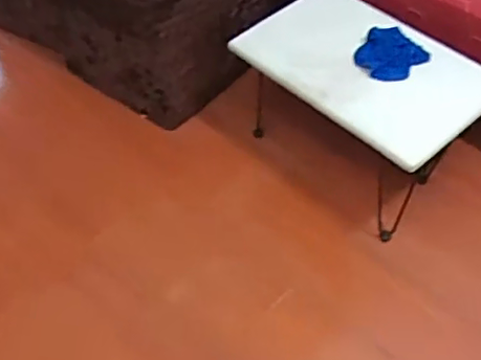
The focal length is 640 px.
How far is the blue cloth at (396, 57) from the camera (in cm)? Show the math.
Opposite edges: (365, 37), (410, 73)
Physical size ≈ 11.6 cm
Size in pixels = √((410 − 365)² + (73 − 37)²) = 58 px
Depth = focal length × physical size ÷ size in pixels = 640 × 11.6 ÷ 58 = 128.0 cm
